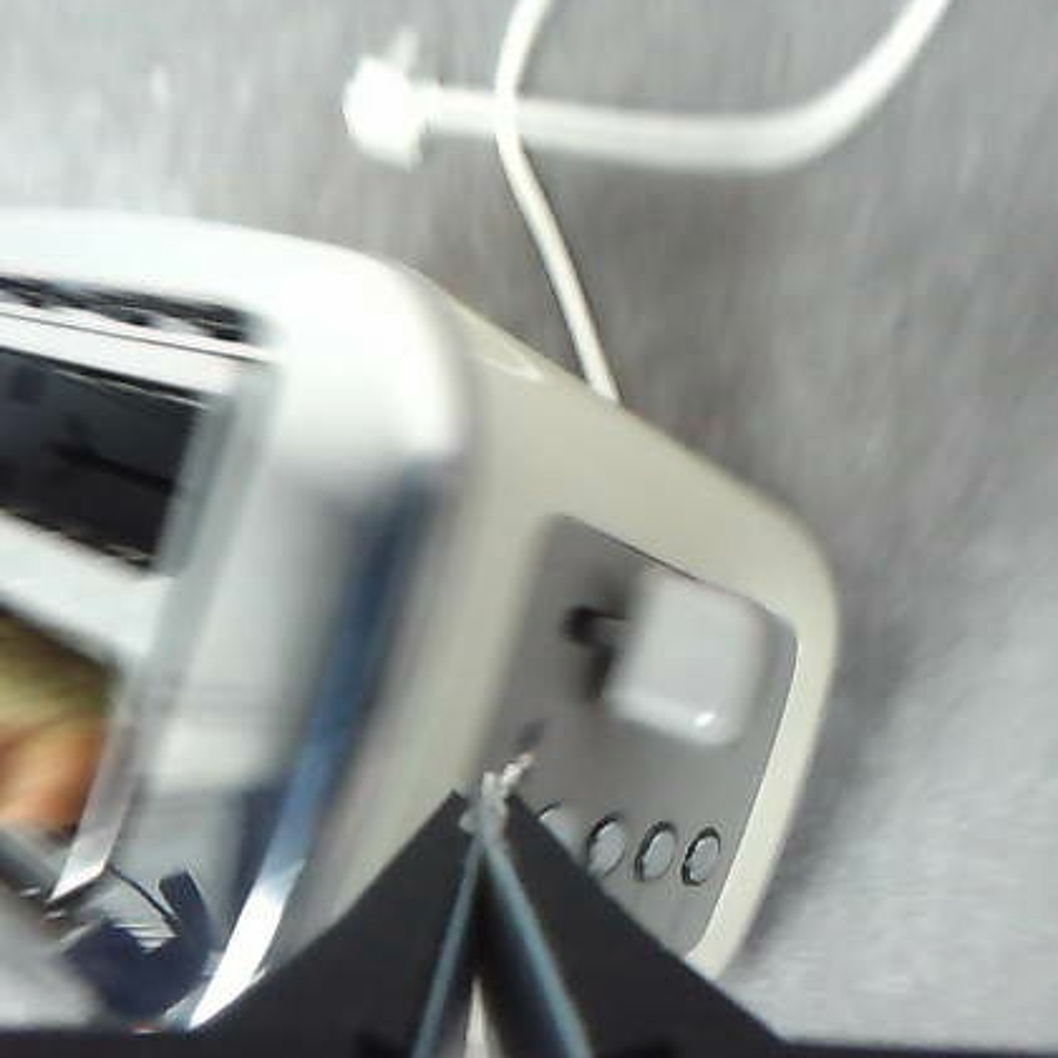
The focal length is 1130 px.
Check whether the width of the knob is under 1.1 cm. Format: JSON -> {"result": false}
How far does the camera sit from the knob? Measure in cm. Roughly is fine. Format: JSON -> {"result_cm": 19}
